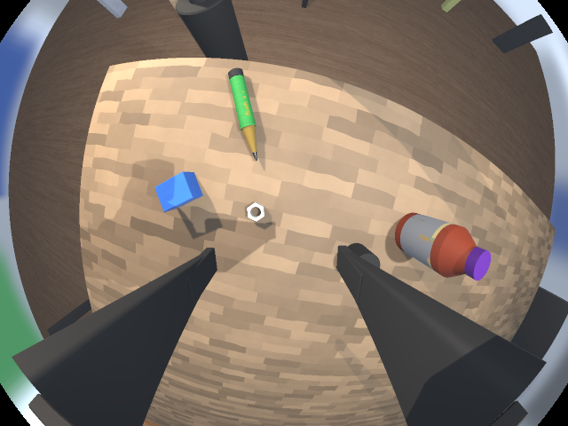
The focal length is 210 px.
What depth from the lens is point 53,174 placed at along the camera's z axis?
1.112m

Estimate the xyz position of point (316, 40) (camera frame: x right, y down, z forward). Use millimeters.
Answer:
(217, -1158, 1029)

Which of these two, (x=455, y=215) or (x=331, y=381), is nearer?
(x=455, y=215)

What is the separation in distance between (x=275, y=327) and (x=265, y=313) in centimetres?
3.1

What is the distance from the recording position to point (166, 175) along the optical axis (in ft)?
0.785

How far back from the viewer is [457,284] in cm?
27.6

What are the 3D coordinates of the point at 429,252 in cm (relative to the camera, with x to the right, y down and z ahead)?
(15.5, 4.2, 17.8)

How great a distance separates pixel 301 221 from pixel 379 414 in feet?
2.123

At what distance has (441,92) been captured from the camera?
107.9cm

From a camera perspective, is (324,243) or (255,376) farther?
(255,376)

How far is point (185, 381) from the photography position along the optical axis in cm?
30.4

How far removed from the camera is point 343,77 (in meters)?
1.079

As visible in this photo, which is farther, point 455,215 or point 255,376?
point 255,376

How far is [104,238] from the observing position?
0.252 metres

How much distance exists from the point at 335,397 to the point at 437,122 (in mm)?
1693

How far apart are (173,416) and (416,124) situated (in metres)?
0.936

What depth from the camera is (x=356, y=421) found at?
34.8cm
